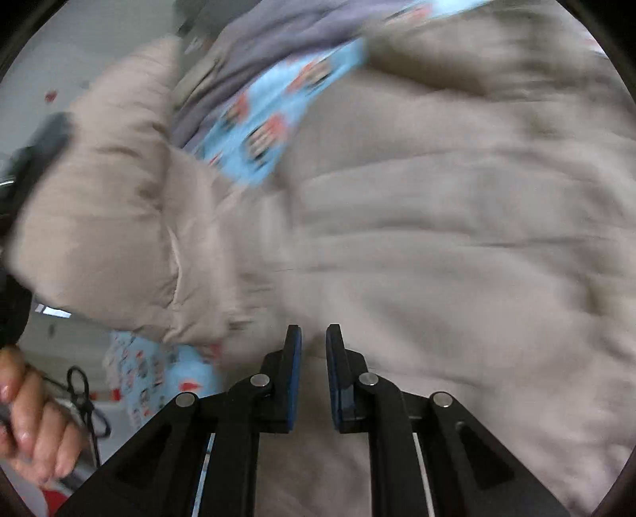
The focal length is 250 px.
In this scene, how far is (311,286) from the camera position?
142 mm

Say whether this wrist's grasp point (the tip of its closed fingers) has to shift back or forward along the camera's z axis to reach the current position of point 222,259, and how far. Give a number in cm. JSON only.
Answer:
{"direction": "forward", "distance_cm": 2.8}

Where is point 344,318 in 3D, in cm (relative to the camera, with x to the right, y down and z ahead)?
(1.7, 2.6, 13.1)

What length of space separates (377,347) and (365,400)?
0.055 meters

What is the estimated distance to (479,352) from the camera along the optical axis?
0.309ft

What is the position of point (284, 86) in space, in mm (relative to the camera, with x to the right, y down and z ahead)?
(-36, -235, 244)

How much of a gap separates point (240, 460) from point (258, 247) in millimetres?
132

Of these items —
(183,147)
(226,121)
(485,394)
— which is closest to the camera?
(485,394)

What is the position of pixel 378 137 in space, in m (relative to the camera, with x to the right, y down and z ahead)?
(0.042, -0.085, 0.135)

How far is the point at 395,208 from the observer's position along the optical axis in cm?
12.7

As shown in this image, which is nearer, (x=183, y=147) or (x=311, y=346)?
(x=311, y=346)

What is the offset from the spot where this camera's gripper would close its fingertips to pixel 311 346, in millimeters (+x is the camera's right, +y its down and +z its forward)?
(-2, 7, 4)

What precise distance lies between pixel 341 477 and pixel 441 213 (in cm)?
15.3

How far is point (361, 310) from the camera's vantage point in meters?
0.129

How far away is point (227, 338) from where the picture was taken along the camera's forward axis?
0.158 meters

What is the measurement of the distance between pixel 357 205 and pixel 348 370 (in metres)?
0.094

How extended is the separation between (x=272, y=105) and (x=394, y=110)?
0.627ft

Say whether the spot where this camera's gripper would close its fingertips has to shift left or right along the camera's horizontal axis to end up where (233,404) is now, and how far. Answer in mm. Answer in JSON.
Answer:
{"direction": "left", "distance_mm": 25}

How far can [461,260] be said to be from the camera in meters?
0.109

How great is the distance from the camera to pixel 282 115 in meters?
0.240

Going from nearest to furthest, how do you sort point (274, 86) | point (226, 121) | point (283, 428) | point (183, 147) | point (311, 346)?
1. point (283, 428)
2. point (311, 346)
3. point (274, 86)
4. point (226, 121)
5. point (183, 147)

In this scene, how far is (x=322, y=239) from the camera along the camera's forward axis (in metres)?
0.147

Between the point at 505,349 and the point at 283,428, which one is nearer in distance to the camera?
the point at 283,428

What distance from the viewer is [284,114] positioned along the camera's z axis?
0.782 feet

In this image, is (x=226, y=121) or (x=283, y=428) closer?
(x=283, y=428)

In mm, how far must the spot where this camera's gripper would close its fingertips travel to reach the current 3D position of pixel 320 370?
19

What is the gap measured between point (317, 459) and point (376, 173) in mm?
170
